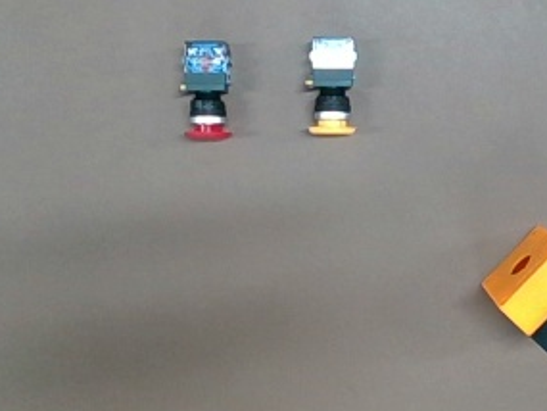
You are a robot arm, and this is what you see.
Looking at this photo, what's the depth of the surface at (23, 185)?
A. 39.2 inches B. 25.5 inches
B
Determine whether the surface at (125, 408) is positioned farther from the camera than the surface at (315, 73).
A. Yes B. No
A
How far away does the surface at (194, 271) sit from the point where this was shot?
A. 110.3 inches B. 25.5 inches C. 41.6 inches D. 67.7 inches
B
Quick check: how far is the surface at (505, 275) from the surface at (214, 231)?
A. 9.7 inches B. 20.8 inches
A
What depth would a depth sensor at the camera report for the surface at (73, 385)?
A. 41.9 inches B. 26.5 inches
B
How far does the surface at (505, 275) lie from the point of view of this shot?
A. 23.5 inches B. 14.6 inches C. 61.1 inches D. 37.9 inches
A
